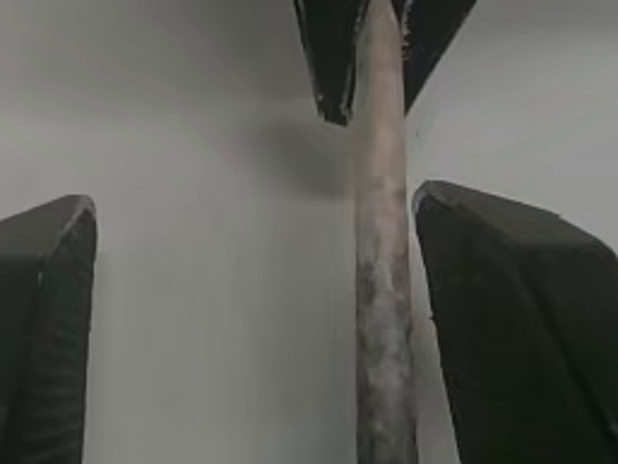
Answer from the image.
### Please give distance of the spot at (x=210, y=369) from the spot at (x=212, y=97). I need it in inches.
1.4 in

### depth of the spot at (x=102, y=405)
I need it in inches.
4.0 in

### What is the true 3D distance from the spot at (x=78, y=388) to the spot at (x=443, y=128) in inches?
2.3 in

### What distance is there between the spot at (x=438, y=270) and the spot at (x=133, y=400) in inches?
1.4 in

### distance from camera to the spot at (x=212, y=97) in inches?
4.7 in

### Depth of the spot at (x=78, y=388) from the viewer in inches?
3.4 in

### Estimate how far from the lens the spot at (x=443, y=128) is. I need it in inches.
4.8 in

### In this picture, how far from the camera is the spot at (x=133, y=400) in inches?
4.0 in

